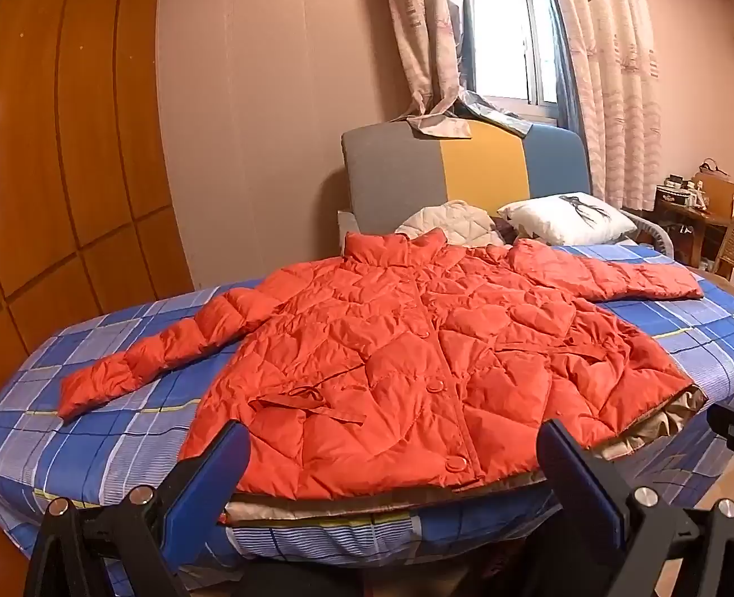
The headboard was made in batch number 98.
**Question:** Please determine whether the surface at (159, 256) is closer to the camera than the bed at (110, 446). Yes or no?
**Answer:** no

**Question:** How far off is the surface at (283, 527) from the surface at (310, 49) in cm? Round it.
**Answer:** It's about 177 centimetres.

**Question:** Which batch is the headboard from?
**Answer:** The headboard is from batch number 98.

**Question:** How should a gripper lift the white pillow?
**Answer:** Pinch a good handful of its soft edge and lift slowly so that it doesn't slip.

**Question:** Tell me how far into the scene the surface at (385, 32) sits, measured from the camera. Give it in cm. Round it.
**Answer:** Looks like 130 centimetres.

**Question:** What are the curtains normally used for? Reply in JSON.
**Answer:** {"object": "curtains", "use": "covering a window to block light and give privacy"}

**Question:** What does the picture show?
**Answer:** A red quilted jacket lies spread out on a bed with a blue checked cover, with two gripper arms in the foreground and a curtained window behind.

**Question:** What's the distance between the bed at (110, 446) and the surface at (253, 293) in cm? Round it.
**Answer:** 35 centimetres

